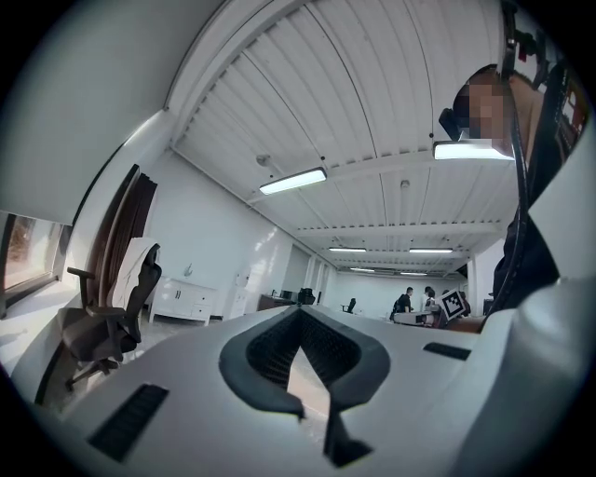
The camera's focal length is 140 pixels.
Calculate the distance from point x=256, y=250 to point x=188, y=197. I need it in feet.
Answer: Taking depth into account, point x=256, y=250 and point x=188, y=197 are 6.7 ft apart.
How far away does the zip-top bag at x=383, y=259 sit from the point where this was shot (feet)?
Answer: I'd need a view that shows the zip-top bag, and this one doesn't.
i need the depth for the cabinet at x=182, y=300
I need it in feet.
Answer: The depth of the cabinet at x=182, y=300 is 5.8 ft.
